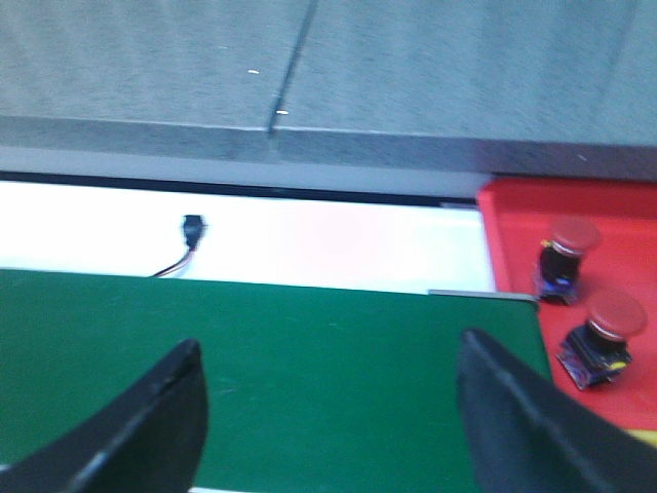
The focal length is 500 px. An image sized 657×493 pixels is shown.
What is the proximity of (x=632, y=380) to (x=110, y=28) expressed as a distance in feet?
2.227

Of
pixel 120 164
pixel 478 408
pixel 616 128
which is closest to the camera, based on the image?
pixel 478 408

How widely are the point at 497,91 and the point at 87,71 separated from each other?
0.442 meters

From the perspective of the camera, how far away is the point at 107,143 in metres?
0.517

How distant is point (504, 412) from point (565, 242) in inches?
13.54

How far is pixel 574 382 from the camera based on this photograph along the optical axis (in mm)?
388

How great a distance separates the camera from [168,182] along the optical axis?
0.576 metres

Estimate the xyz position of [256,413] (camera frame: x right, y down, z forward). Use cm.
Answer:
(-4.2, 10.9, 31.0)

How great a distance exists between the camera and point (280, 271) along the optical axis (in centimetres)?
48.2

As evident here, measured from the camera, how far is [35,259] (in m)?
0.502

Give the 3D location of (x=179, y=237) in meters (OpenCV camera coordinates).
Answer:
(-0.149, 0.003, 0.517)

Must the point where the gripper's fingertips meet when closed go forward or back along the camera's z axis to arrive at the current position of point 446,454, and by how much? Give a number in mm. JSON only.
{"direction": "forward", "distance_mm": 174}

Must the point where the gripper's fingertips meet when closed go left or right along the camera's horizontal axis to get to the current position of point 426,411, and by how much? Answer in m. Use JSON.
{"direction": "right", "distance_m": 0.058}

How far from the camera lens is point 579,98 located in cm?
50.6

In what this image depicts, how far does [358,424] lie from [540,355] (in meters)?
0.128

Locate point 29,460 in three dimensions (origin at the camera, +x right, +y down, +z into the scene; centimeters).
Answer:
(-4.1, 3.1, 7.0)

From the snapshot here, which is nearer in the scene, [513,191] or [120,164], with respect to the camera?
[513,191]

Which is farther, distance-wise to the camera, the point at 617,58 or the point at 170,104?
the point at 617,58

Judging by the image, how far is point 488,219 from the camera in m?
0.481

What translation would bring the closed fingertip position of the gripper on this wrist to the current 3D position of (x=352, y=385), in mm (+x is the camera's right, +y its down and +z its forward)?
(14, 64, 204)

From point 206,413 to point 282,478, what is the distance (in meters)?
0.196

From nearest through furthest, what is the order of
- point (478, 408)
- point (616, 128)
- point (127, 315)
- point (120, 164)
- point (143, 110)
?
1. point (478, 408)
2. point (127, 315)
3. point (616, 128)
4. point (143, 110)
5. point (120, 164)

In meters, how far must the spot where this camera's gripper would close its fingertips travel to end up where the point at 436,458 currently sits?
0.206

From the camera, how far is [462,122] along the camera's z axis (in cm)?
48.1

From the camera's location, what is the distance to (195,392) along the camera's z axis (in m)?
0.104

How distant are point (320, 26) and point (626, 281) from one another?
17.78 inches

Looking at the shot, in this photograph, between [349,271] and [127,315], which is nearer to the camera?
[127,315]
